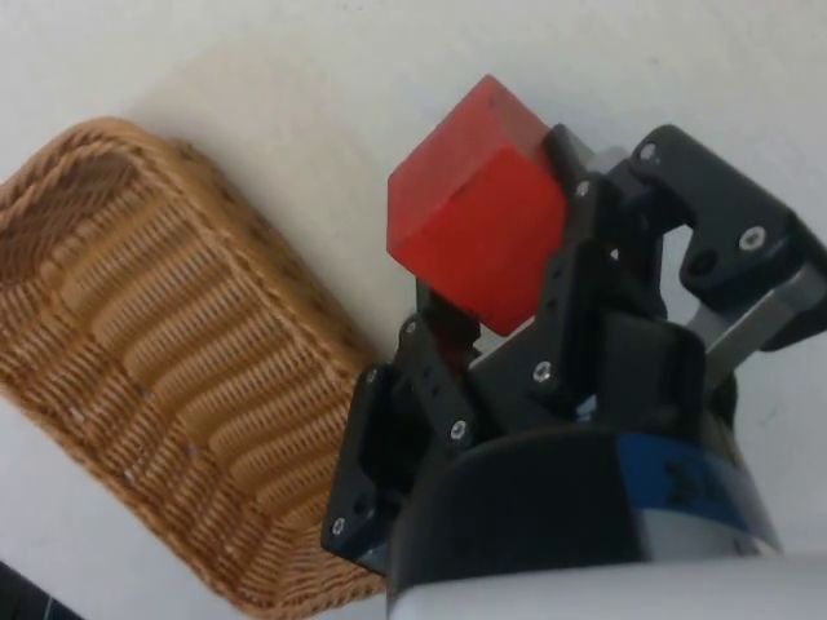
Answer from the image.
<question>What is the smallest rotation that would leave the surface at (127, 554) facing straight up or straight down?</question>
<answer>0°</answer>
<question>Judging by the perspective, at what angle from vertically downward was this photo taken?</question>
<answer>33°</answer>
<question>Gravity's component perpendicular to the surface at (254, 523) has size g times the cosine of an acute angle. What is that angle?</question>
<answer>61°</answer>
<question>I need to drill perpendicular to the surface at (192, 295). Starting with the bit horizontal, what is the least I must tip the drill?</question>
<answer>88°</answer>
